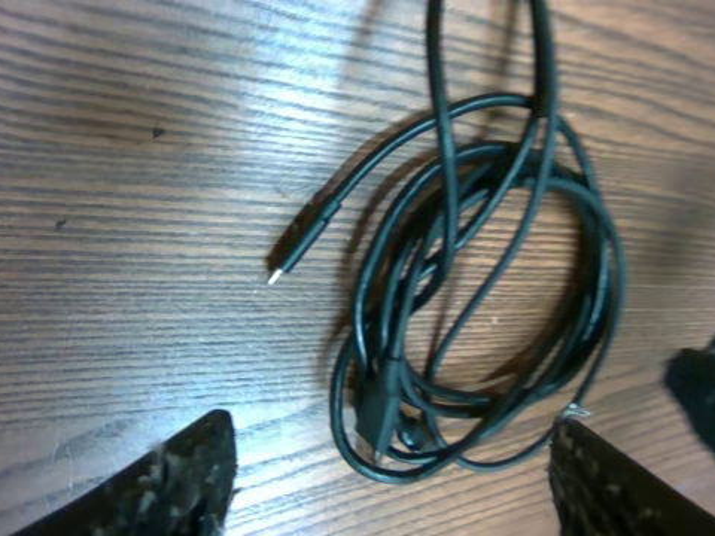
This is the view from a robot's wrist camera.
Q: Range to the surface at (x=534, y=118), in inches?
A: 7.0
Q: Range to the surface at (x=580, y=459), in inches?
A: 3.1
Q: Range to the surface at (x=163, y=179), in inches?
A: 6.1
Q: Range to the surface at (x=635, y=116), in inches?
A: 7.9
